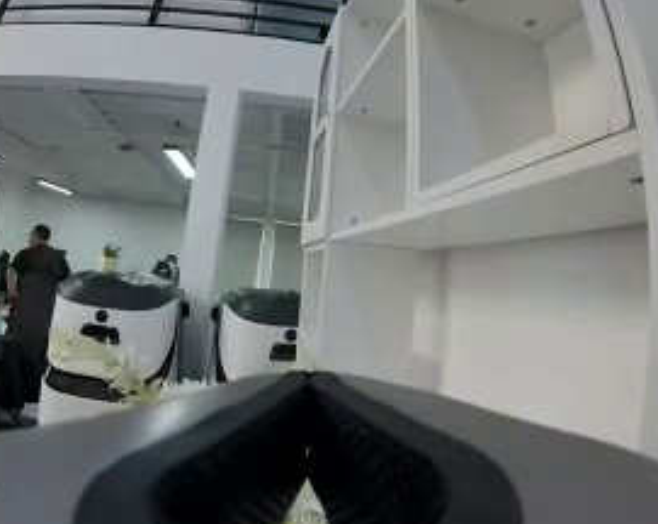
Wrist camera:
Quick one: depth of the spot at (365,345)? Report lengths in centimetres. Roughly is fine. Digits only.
81
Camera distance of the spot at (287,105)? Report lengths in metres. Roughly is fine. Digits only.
2.20
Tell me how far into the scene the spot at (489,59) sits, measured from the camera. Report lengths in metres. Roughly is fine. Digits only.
0.44
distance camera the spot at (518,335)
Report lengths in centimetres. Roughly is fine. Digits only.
59
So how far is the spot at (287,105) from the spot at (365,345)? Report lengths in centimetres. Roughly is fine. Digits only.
186
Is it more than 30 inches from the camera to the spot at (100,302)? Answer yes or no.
yes
